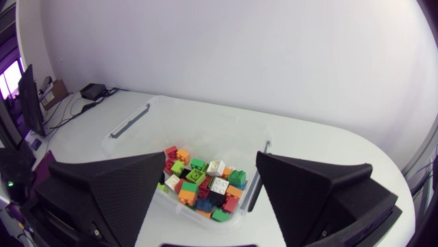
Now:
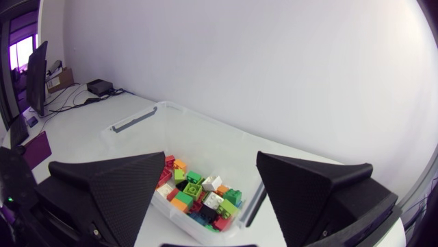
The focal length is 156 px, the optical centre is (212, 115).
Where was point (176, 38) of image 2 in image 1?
[158, 28]
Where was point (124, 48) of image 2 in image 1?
[109, 48]
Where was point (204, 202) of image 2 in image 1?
[211, 188]
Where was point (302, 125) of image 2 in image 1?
[299, 96]
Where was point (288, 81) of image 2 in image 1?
[278, 53]
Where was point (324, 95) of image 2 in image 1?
[317, 63]
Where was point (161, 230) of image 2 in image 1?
[175, 221]
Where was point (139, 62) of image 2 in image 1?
[127, 58]
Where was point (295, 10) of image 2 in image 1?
out of view
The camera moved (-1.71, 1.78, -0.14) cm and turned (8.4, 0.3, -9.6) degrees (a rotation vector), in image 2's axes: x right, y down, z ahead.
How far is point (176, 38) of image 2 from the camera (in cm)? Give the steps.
In image 1: (158, 28)
Lens distortion: too large to triangulate
Depth by eye ≈ 55.9 cm
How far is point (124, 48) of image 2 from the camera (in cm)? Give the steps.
In image 1: (109, 48)
Lens distortion: too large to triangulate
Depth by eye ≈ 70.3 cm
